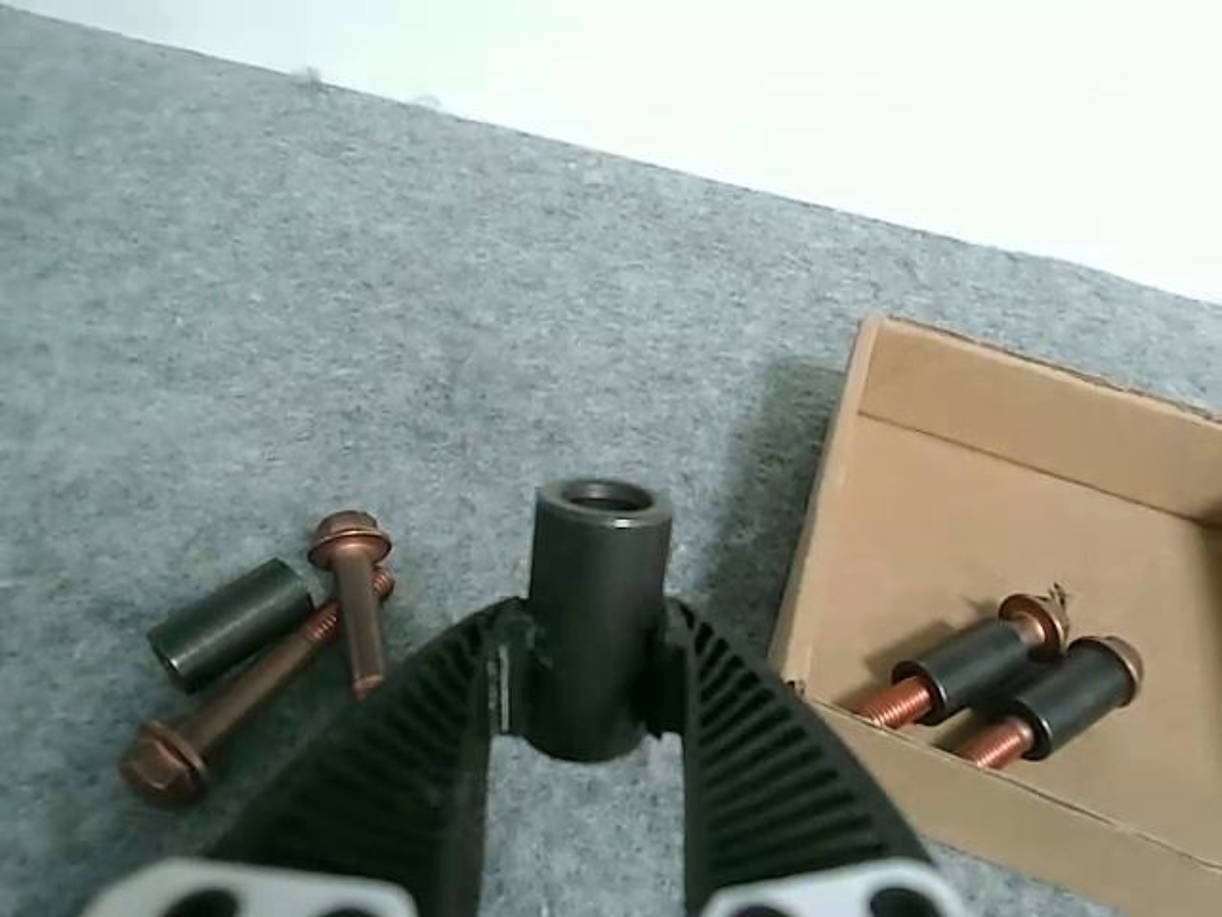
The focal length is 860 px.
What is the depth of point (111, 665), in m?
0.20
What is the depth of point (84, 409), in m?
0.26
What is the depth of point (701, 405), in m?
0.31
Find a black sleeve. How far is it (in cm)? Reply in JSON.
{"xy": [596, 602], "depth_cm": 11.7}
